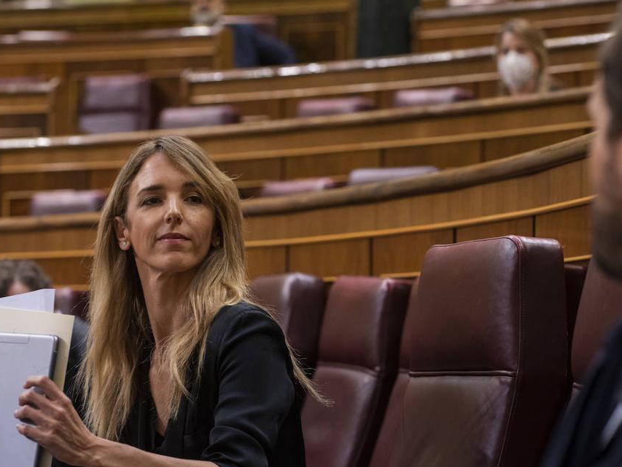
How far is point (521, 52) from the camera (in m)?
6.99
